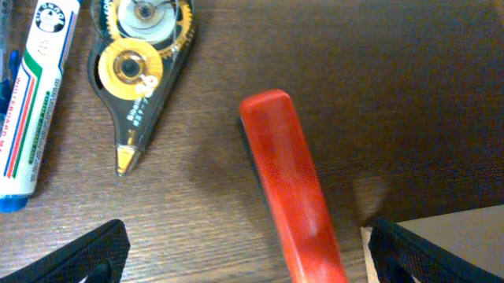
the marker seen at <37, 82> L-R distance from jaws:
left 96 mm
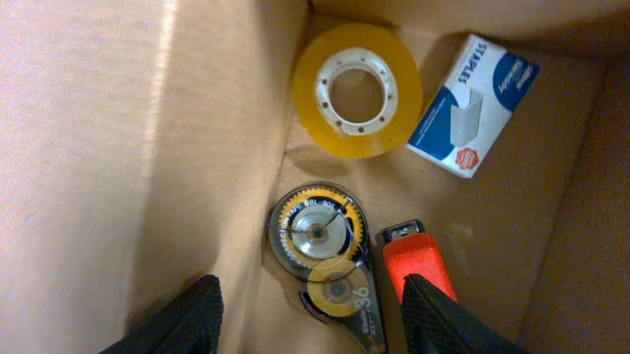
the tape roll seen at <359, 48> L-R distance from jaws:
right 19 mm
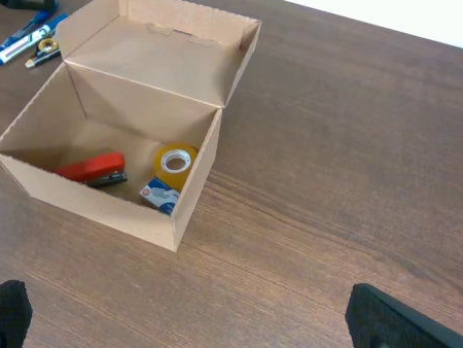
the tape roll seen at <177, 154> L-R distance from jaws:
left 17 mm
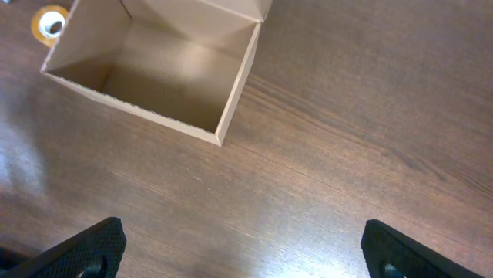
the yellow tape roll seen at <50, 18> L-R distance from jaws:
left 272 mm
